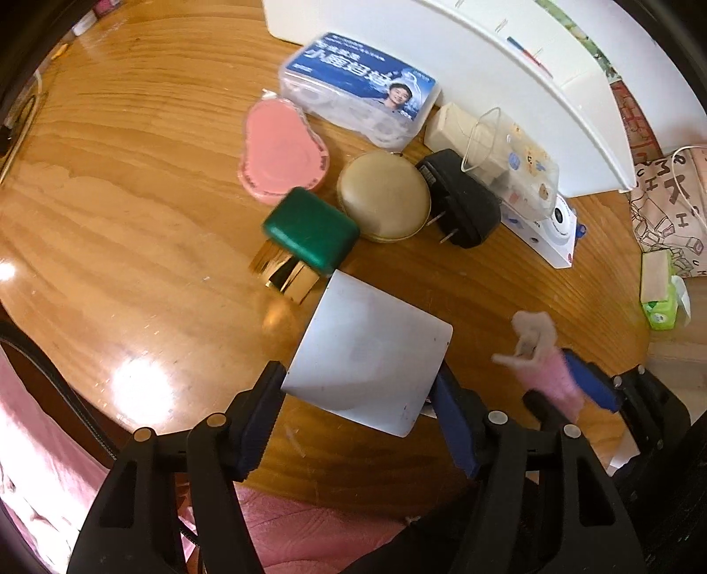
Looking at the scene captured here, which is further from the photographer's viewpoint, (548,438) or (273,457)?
(273,457)

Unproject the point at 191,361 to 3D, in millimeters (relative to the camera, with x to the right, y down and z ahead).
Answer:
(-91, 37, 130)

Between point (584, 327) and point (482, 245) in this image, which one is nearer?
point (482, 245)

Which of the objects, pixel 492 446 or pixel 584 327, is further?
pixel 584 327

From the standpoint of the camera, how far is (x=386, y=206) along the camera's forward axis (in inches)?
5.40

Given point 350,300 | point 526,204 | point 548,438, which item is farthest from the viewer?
point 526,204

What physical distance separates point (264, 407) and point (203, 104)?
0.615 feet

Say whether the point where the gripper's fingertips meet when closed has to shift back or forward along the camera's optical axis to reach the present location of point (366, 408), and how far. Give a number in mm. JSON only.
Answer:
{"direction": "back", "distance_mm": 33}

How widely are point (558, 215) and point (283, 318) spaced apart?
212mm

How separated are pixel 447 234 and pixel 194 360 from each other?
166mm

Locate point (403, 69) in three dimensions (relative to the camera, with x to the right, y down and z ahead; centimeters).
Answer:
(3.0, -13.9, 12.3)

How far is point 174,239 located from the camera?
0.419 feet

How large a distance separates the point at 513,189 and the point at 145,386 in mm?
248

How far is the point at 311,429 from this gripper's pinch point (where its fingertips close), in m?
0.052

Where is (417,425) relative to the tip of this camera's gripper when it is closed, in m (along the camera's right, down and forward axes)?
(0.041, 0.050, 0.028)

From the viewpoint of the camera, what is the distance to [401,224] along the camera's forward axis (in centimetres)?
13.9

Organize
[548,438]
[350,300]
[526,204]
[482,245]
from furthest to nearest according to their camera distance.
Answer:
1. [482,245]
2. [526,204]
3. [350,300]
4. [548,438]

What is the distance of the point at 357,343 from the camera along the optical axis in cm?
10.0

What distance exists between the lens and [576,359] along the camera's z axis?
11.9cm

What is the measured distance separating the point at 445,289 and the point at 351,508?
166 millimetres

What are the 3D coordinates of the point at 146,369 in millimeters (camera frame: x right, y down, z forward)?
(-125, 45, 123)

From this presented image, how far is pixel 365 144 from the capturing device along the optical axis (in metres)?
0.151

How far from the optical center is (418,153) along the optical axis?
159mm

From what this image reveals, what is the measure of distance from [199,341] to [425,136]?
18.9cm

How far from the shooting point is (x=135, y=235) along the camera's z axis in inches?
4.79

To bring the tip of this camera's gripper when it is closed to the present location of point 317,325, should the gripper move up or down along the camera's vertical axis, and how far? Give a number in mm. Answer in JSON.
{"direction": "up", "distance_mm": 24}

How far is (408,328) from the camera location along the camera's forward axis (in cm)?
10.4
